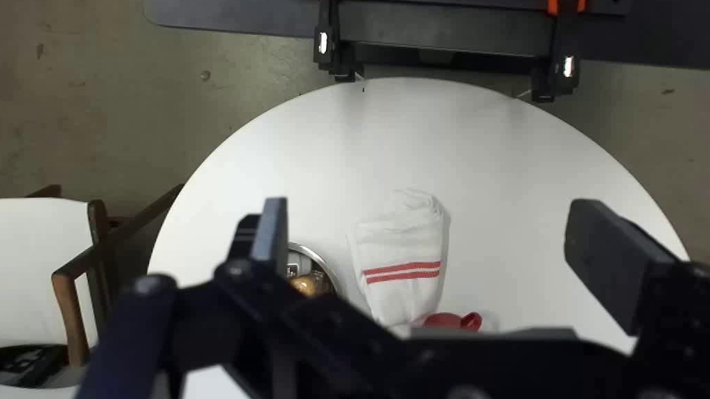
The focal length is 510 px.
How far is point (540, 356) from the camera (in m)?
0.093
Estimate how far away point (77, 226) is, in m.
1.226
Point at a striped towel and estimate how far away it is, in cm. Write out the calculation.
Pixel: (401, 259)
Edges: (352, 258), (446, 263)
Size in the image = sqrt((446 - 352)^2 + (263 - 258)^2) = 94 px
True size: about 12.6 cm
Distance from the camera = focal length * true size / size in the image = 510 * 12.6 / 94 = 68.4 cm
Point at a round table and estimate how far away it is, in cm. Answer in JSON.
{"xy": [440, 133], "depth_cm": 67.8}
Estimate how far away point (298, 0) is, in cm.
46.7
